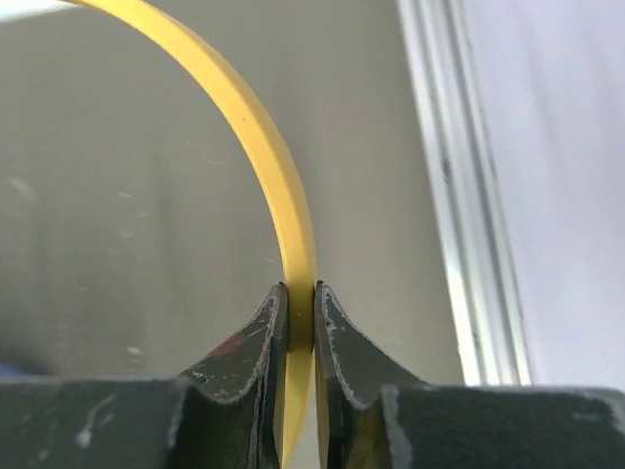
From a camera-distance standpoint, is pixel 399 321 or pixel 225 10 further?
pixel 225 10

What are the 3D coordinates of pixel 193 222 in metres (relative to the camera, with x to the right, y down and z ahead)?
(-0.125, -0.013, 0.457)

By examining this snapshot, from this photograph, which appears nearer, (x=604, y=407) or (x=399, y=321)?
(x=604, y=407)

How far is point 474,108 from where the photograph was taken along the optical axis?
43.4 centimetres

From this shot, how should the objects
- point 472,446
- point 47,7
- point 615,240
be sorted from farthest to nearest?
1. point 47,7
2. point 615,240
3. point 472,446

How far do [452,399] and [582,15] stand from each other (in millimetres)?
454

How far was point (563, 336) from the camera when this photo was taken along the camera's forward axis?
15.31 inches

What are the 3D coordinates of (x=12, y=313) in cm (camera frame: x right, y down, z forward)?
(-32.7, 8.6, 47.2)

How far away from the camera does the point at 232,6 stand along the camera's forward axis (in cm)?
47.1

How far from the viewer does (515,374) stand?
40.6cm

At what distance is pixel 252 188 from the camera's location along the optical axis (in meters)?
0.453

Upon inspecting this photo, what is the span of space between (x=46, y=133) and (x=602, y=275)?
1.902 feet

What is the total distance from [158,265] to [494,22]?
0.409 meters

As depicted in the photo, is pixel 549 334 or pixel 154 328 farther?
pixel 154 328

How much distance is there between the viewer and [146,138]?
470 mm

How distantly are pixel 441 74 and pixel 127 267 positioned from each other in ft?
1.259

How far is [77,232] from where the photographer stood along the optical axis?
0.471 metres

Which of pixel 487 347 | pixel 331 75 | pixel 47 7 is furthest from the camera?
pixel 47 7

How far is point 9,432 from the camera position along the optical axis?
31 mm

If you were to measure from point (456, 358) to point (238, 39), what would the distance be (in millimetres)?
397

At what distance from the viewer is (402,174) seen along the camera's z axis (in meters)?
0.437

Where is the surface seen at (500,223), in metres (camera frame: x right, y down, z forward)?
(0.180, -0.011, 0.416)

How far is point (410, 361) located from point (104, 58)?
1.514 feet
